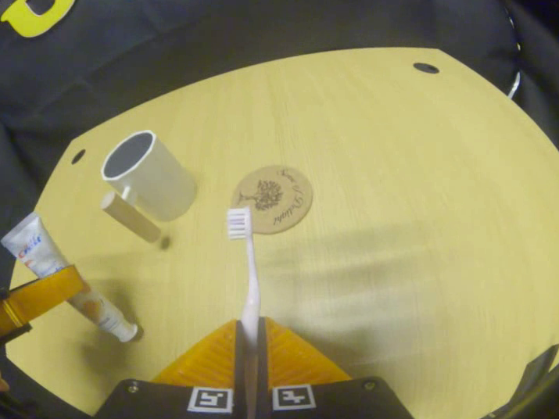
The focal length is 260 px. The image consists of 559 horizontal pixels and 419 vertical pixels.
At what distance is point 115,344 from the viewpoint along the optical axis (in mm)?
196

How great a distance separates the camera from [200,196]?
0.947 feet

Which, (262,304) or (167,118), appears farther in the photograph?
(167,118)

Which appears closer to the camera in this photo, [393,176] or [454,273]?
[454,273]

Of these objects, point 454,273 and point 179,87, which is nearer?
point 454,273

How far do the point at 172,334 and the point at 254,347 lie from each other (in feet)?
0.427

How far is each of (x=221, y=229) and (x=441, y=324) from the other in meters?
0.233

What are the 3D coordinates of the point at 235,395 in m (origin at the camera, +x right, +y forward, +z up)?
(-0.013, 0.066, -0.076)

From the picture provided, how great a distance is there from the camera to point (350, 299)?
0.614 feet

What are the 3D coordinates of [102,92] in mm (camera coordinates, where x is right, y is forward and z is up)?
(-481, 503, 385)

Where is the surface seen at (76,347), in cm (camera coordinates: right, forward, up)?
(-25.7, 19.7, -20.5)

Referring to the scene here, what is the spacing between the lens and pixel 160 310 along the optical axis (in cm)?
21.3

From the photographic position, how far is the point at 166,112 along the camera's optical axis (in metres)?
0.466

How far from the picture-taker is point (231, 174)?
297 millimetres

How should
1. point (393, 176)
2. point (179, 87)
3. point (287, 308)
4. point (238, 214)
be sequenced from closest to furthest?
point (238, 214) < point (287, 308) < point (393, 176) < point (179, 87)

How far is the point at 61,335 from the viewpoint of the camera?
0.208 meters

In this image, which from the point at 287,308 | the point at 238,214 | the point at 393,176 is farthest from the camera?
the point at 393,176

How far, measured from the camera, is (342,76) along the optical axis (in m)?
0.383

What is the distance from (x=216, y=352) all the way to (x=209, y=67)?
0.626 metres

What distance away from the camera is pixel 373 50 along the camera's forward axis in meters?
0.438

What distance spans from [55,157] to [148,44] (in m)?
0.659

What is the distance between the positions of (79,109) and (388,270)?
0.868 m

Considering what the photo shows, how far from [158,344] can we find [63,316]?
19.1cm
